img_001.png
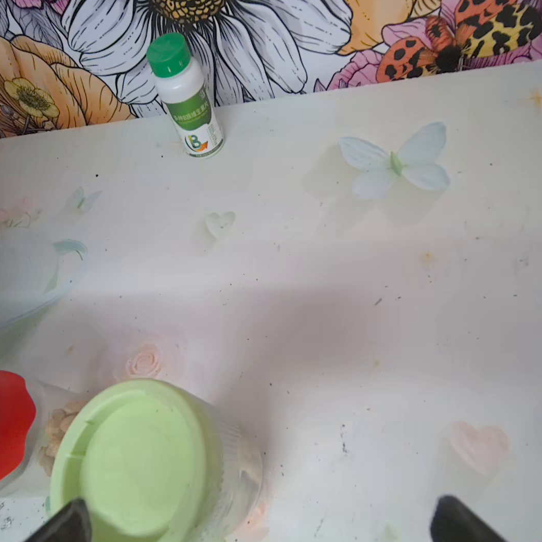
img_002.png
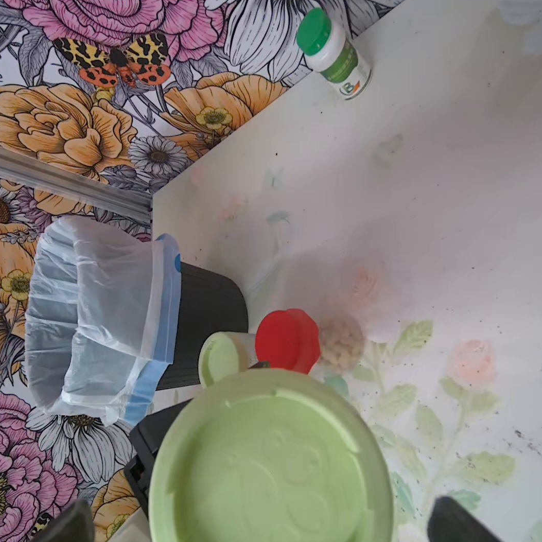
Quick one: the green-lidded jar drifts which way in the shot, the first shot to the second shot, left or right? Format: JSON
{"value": "right"}
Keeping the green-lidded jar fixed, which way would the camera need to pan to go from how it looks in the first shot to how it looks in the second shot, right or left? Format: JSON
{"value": "left"}
